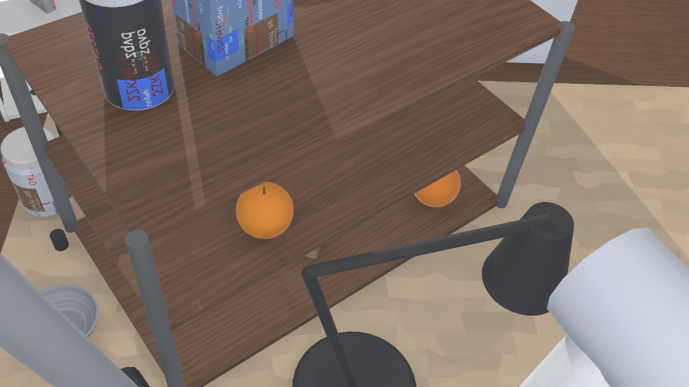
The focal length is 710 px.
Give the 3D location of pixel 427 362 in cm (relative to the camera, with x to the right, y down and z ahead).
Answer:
(10.0, 20.4, 85.7)

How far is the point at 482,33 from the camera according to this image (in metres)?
0.77

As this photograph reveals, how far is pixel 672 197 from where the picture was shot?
3.457 ft

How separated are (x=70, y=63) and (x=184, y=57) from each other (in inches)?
4.28

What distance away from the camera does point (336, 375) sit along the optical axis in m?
0.82

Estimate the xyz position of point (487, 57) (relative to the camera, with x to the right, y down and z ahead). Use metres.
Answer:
(0.149, -0.141, 0.740)

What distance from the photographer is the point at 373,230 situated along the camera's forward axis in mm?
968

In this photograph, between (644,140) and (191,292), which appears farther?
(644,140)

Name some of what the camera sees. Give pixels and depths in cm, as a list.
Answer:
- cap (59, 239): 90.7 cm

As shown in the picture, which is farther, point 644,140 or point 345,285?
point 644,140

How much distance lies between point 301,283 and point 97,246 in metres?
0.27

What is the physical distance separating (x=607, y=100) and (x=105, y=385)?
92.3 centimetres

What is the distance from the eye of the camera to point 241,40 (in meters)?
0.69

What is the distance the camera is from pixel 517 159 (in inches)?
36.99

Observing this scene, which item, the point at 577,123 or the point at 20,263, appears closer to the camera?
the point at 20,263

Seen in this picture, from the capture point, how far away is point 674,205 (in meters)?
1.04

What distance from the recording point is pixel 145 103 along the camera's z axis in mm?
649

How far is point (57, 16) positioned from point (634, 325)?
1.83 m
